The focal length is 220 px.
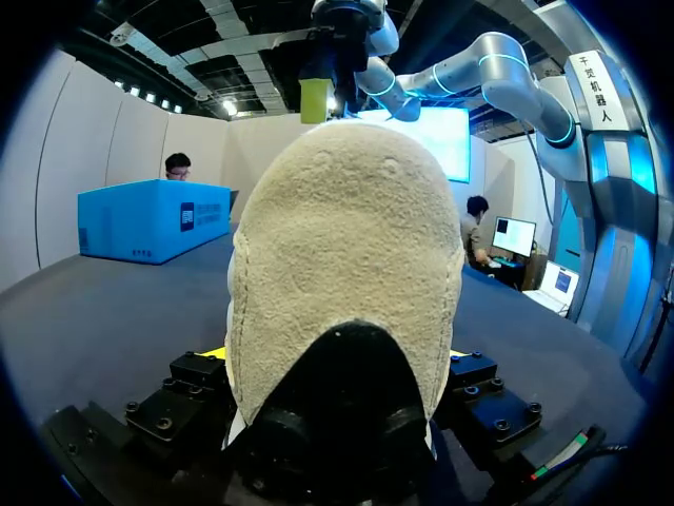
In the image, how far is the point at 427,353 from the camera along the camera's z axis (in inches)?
2.21

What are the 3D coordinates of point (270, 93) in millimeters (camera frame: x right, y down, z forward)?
(-1308, -3326, 3454)

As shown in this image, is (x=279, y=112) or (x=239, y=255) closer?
(x=239, y=255)

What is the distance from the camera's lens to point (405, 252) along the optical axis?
57mm

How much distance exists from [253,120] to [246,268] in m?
2.753

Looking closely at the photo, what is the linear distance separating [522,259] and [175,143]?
4.017 m

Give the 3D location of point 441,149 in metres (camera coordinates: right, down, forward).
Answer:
(0.840, -0.856, 1.456)

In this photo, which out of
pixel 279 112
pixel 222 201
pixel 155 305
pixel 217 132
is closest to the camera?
pixel 155 305

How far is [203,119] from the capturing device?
1.908 meters

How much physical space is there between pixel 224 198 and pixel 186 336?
525mm

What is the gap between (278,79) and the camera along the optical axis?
10.481 feet

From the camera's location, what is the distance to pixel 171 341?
13.1 centimetres

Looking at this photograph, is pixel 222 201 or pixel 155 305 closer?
pixel 155 305

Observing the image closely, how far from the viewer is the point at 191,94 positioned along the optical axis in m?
3.171

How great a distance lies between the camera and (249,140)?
85.62 inches

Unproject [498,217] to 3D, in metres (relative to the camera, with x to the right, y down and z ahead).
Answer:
(1.874, -0.463, 2.017)

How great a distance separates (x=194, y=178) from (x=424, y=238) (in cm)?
278.4

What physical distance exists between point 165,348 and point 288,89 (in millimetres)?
5008

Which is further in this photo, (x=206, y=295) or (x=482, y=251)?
(x=482, y=251)

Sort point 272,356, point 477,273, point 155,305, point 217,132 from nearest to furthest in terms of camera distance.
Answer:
1. point 272,356
2. point 155,305
3. point 477,273
4. point 217,132

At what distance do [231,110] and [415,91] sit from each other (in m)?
5.107

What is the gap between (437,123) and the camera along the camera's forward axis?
142.0 cm

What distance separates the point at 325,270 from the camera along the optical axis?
5.7 centimetres
